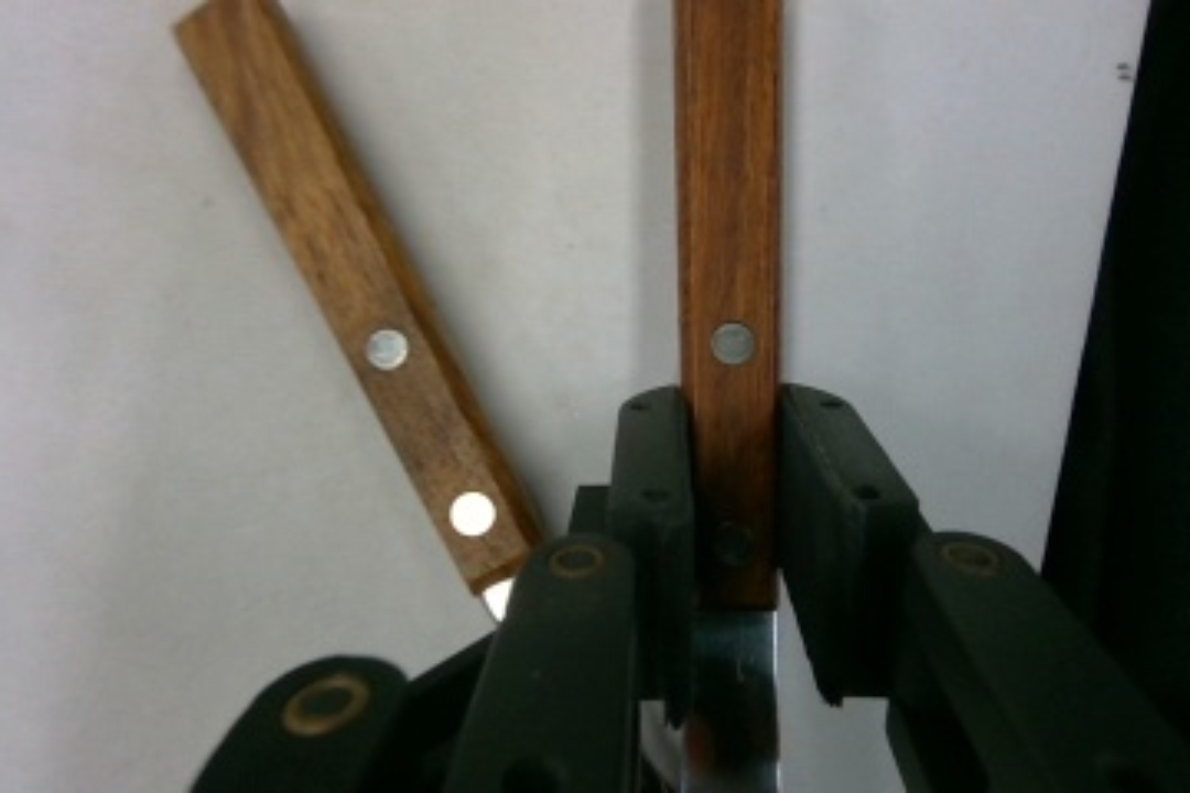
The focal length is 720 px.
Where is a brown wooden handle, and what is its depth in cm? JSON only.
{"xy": [236, 34], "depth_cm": 10.6}
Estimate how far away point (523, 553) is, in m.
0.103
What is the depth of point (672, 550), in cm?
7.1
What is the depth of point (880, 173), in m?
0.115
